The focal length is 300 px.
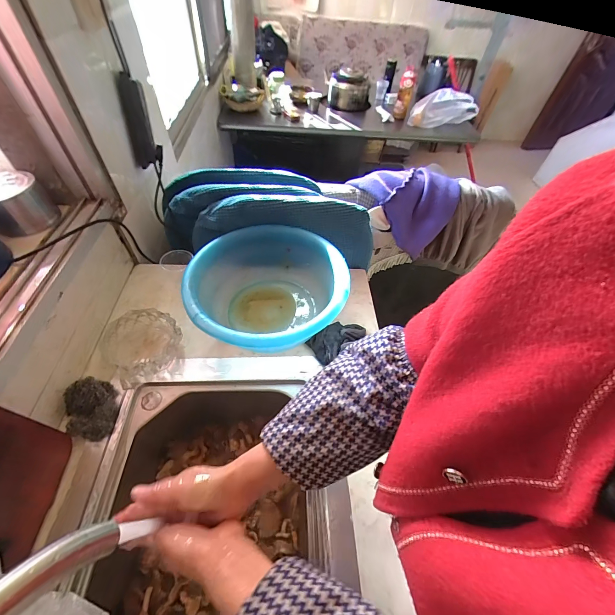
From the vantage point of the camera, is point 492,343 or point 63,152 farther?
point 63,152

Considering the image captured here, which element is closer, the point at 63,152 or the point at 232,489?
the point at 232,489

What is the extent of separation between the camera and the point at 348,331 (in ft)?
1.975

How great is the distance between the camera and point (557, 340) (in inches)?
6.98

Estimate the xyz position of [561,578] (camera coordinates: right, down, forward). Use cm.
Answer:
(13.7, 14.6, 15.9)

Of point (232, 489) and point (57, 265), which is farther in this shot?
point (57, 265)

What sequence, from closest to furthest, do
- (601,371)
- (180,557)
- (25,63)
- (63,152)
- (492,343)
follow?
1. (601,371)
2. (492,343)
3. (180,557)
4. (25,63)
5. (63,152)

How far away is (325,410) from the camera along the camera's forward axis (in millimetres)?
326

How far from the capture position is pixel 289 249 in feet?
2.253

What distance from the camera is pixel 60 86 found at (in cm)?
49.9

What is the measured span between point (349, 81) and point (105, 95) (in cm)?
168.4

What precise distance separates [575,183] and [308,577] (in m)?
0.373

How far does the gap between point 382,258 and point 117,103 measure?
802mm

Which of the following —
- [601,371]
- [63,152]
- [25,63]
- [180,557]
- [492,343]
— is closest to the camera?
[601,371]

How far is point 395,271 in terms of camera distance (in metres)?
1.040

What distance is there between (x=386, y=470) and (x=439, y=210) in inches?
29.32

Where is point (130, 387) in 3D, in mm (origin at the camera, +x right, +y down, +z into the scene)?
(-325, 146, 544)

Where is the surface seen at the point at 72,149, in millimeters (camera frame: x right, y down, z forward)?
(-447, -301, 565)

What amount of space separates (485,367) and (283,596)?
253 millimetres

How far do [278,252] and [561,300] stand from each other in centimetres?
56.8

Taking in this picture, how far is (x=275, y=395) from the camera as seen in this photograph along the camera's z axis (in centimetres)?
57.6

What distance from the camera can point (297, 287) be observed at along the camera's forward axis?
69.7 centimetres

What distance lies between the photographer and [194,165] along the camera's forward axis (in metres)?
1.439
